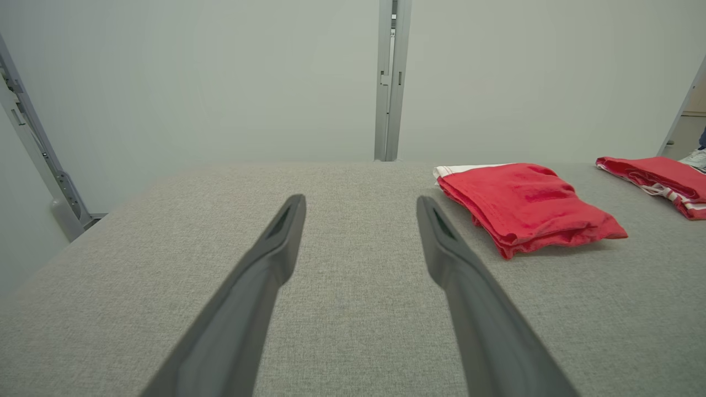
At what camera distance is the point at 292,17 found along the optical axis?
668mm

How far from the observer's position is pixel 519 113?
81.1cm

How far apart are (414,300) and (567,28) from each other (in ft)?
2.895

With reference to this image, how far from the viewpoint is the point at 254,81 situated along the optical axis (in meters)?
0.734

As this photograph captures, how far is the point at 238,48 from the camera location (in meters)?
0.693

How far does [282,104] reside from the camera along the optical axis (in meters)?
0.768

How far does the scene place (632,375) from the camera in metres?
0.189

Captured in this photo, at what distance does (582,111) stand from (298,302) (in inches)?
40.08

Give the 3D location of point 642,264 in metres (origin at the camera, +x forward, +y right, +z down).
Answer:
(0.274, 0.314, 0.083)

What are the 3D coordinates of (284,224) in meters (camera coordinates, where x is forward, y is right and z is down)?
(0.087, -0.022, 0.011)

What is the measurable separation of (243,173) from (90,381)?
338mm

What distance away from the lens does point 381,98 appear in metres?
0.775

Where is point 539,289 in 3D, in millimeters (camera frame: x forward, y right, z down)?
(249, 178, 96)

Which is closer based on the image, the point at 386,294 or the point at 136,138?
the point at 386,294

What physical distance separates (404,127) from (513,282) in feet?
2.064

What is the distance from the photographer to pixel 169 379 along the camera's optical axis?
0.154ft

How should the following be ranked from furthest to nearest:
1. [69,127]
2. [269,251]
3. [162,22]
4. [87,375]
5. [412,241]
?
[69,127]
[162,22]
[412,241]
[87,375]
[269,251]

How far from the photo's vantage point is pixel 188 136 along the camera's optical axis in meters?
0.798

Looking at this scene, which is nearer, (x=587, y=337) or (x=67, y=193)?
(x=587, y=337)

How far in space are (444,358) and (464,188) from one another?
0.197 meters

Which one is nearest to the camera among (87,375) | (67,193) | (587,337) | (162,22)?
(87,375)

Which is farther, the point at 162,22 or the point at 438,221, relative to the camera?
the point at 162,22

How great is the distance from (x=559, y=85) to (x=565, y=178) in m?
0.499
